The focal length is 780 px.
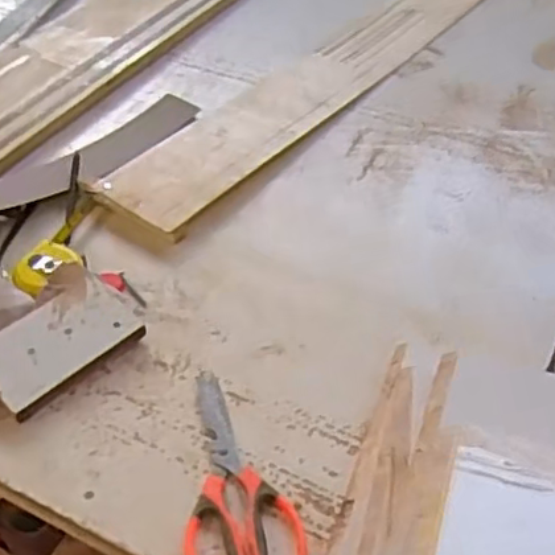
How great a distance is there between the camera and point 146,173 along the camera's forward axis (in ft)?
2.866

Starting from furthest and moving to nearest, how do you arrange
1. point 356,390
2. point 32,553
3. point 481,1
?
point 481,1 → point 32,553 → point 356,390

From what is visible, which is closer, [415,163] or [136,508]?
[136,508]

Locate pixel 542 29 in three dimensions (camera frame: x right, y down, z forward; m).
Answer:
(0.392, -0.367, 1.126)

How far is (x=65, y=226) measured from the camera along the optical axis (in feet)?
2.714

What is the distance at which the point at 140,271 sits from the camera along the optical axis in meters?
0.793

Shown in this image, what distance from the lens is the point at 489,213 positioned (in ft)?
2.749

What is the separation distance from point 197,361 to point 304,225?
21.8 centimetres

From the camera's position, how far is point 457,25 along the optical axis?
1131 millimetres

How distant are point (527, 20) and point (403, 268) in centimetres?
57.5

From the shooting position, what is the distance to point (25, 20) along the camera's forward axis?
115.0 centimetres

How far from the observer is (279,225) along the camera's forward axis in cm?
84.6

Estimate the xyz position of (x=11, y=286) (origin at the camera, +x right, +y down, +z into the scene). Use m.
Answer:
(-0.252, 0.008, 0.742)

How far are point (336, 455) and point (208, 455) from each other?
10.4cm

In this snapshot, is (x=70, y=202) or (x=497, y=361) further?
(x=70, y=202)

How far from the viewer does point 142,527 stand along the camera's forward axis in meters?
0.595

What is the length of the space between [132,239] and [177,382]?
19.5 cm

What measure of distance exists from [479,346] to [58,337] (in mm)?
377

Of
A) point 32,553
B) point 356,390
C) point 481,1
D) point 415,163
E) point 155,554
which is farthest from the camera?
point 481,1

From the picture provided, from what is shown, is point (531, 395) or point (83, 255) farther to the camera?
point (83, 255)

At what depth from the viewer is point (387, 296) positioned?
2.502 feet

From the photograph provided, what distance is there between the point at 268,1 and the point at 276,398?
2.495ft

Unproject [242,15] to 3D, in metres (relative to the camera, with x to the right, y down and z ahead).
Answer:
(-0.054, -0.404, 1.182)
